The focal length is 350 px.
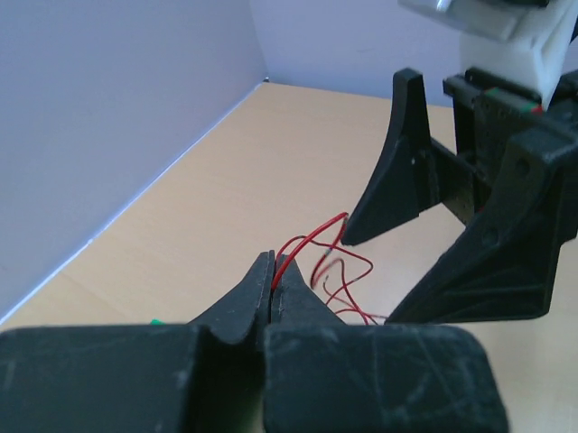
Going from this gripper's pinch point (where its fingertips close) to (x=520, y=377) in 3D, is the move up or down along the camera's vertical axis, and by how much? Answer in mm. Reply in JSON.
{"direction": "down", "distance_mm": 140}

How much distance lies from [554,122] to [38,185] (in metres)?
0.619

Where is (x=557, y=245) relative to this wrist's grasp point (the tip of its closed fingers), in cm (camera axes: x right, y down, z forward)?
(12.2, -0.6, 0.3)

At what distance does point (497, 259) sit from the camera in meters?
0.168

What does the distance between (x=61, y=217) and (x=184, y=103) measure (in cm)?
30.7

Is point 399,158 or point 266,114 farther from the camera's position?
point 266,114

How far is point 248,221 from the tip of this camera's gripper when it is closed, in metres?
0.423

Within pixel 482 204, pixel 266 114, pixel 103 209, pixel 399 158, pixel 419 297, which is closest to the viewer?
pixel 419 297

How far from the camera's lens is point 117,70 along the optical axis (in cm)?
56.8

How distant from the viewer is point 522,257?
0.556 ft

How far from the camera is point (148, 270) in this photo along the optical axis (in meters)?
0.541

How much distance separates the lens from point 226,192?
2.047ft

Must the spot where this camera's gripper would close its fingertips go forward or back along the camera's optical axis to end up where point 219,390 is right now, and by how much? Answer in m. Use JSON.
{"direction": "back", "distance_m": 0.101}

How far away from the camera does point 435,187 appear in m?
0.252

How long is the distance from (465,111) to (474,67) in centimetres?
2.5

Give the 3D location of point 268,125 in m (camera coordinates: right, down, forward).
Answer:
(-0.048, -0.199, 0.735)

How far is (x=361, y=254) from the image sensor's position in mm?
485

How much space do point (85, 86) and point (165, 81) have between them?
5.86 inches

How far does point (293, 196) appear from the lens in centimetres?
58.5

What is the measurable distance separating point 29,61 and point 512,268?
0.595 metres

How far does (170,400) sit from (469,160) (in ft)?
0.716

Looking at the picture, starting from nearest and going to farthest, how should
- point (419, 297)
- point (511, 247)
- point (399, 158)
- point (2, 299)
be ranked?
point (511, 247) → point (419, 297) → point (399, 158) → point (2, 299)

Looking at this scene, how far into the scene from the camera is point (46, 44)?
47.7 cm

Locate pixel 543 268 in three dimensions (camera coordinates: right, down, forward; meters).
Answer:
(0.118, 0.022, 0.164)

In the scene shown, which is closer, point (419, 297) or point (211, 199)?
point (419, 297)

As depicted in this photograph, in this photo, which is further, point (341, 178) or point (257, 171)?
point (257, 171)

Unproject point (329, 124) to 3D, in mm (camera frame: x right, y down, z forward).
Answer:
(74, -190, 695)
